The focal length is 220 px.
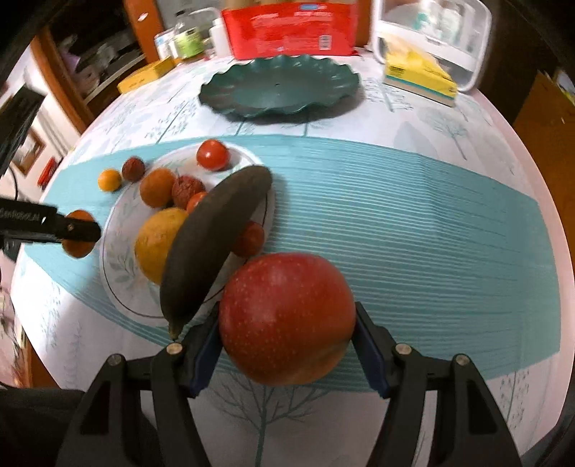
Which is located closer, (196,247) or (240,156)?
(196,247)

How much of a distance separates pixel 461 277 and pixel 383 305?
0.080m

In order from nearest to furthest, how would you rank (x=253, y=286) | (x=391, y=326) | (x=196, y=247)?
1. (x=253, y=286)
2. (x=196, y=247)
3. (x=391, y=326)

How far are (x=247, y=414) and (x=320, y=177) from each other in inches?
7.95

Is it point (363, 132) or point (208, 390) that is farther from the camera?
point (363, 132)

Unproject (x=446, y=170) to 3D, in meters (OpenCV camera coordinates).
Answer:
(0.180, -0.087, 0.190)

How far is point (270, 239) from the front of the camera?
17.1 cm

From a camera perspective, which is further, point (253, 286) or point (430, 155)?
point (430, 155)

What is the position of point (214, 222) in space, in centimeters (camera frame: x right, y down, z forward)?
(-4.1, -1.4, 11.8)

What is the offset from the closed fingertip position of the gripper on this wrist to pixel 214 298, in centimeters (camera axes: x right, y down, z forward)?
(-5.6, 0.1, 2.5)

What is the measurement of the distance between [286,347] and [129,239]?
200mm

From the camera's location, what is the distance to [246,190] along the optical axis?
139 millimetres

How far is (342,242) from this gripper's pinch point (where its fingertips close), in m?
0.067

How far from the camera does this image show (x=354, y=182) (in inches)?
7.40

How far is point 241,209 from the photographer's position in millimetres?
133

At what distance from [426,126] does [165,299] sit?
347 mm

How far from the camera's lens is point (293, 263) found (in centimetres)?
8.9

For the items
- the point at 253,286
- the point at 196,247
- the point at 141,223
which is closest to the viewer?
the point at 253,286

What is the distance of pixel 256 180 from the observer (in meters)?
0.152

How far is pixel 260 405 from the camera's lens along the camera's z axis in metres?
0.120

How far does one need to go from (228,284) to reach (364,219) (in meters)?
0.124

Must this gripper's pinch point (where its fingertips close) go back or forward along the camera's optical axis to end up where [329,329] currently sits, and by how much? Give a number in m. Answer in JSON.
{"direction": "back", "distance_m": 0.047}

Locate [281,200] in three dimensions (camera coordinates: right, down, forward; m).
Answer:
(-0.006, -0.039, 0.185)

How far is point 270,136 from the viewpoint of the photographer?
0.224 m

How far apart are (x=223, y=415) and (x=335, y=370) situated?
0.283 feet

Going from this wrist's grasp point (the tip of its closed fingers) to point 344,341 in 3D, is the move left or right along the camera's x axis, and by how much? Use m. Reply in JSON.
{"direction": "right", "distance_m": 0.024}

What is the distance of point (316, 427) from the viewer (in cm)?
11.0
